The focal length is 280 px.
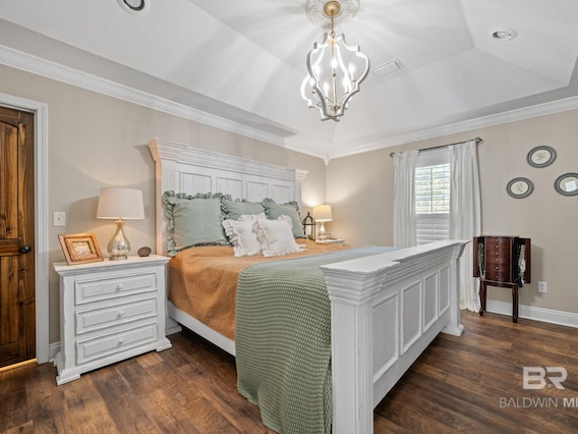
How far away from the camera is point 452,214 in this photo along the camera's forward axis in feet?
11.8

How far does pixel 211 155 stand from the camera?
328 centimetres

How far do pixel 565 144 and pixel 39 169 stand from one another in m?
5.03

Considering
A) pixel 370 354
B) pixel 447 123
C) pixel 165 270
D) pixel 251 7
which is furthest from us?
pixel 447 123

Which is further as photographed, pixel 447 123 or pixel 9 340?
pixel 447 123

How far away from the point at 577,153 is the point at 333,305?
3467mm

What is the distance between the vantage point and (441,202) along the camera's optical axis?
12.3ft

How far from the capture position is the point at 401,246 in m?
4.00

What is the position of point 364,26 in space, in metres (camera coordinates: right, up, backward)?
(0.67, 1.67, -2.42)

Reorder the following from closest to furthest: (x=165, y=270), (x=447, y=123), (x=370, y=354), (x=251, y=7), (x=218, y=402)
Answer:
(x=370, y=354) < (x=218, y=402) < (x=251, y=7) < (x=165, y=270) < (x=447, y=123)

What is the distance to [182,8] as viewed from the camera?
7.03 ft

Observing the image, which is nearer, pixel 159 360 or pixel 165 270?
pixel 159 360

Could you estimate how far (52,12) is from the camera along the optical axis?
6.36 feet

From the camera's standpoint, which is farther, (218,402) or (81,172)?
(81,172)

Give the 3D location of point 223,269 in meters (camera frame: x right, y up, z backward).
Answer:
(-0.47, -0.38, -2.02)

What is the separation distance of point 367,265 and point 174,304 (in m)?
2.11

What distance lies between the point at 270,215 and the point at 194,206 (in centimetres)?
99

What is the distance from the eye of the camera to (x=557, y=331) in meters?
2.67

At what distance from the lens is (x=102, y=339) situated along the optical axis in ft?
7.05

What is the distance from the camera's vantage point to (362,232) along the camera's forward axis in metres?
4.59

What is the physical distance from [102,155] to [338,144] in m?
3.29

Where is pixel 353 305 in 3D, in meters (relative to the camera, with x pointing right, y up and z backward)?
(0.27, -0.36, -1.14)

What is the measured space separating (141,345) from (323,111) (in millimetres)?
2427
